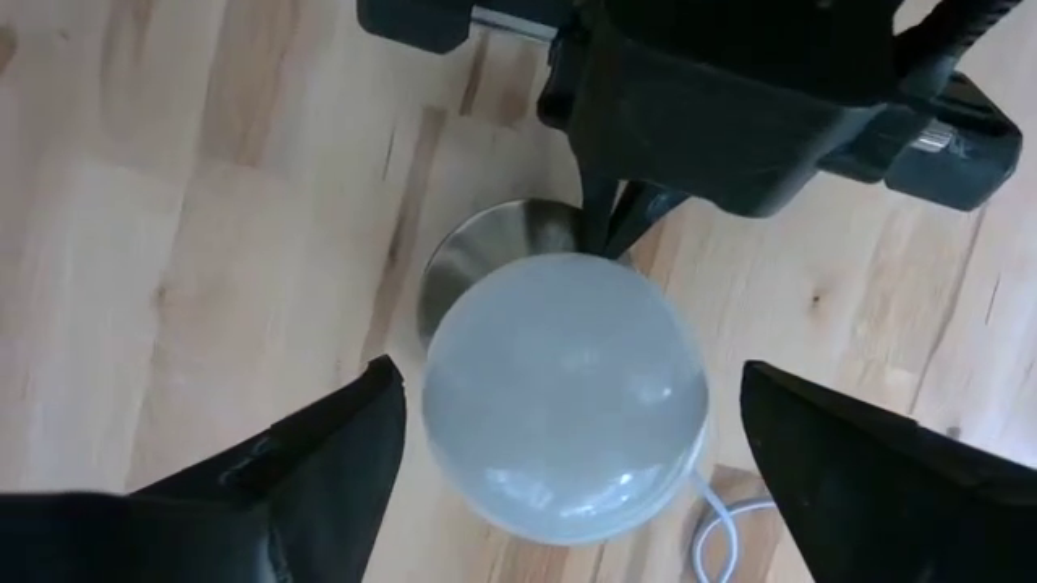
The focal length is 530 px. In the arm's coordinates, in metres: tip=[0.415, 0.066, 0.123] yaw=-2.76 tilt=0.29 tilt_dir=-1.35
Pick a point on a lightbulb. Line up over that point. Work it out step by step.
Lightbulb: pixel (564, 402)
Going straight down, the gripper lands at: (576, 384)
Error right in the image ~ -0.004 m
Error up in the image ~ -0.001 m
Image right, in the arm's axes = (cos(yaw), sin(yaw)) = (cos(-2.76), sin(-2.76)) = (-0.928, -0.372)
Image up, in the arm's axes = (-sin(yaw), cos(yaw)) = (0.372, -0.928)
Move = error right * image right + error up * image up = -0.004 * (-0.928, -0.372) + (-0.001) * (0.372, -0.928) = (0.003, 0.002) m
Target = tip + move = (0.415, 0.066) + (0.003, 0.002) = (0.418, 0.068) m
Length of the move = sqrt(0.003**2 + 0.002**2) = 0.004 m
Already lined up (within 0.02 m)? 0.004 < 0.02, so yes
